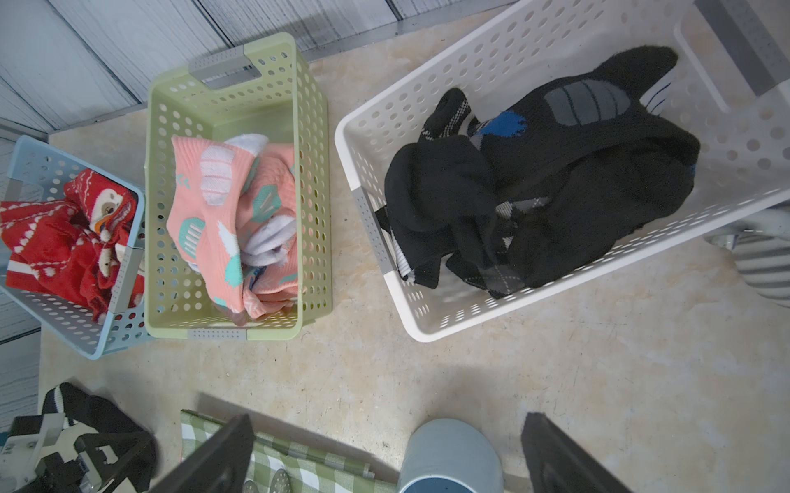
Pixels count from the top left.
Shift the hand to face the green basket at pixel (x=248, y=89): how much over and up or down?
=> 187 mm to the left; 115 mm up
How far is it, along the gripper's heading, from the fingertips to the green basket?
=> 349 mm
